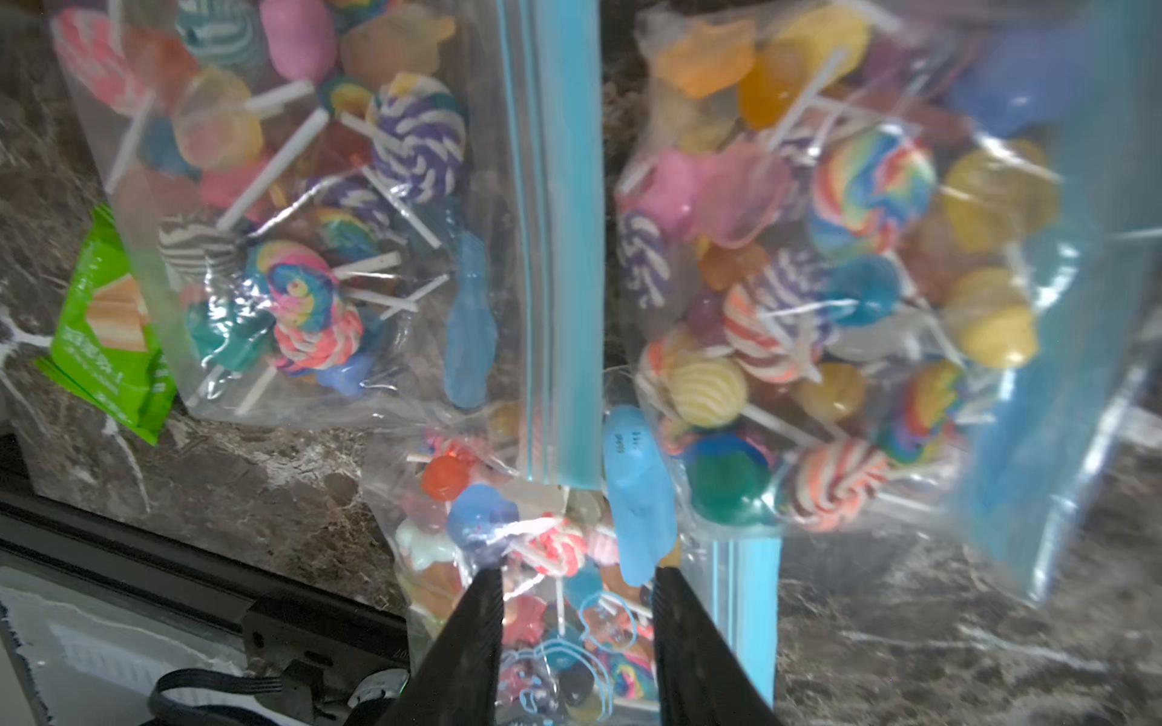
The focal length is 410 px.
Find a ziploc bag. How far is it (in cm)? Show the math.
Location: (333, 149)
Edges: (123, 233), (600, 233)
Size in the image = 600 − 123 = 477 px
Real size ≈ 12.9 cm
Depth = focal length × real size ÷ size in the image = 410 × 12.9 ÷ 477 = 11.1 cm
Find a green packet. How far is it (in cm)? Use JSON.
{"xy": [106, 361], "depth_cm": 16.0}
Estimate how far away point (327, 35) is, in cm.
10.3
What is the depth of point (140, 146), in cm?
10.4
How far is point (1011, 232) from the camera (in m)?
0.093
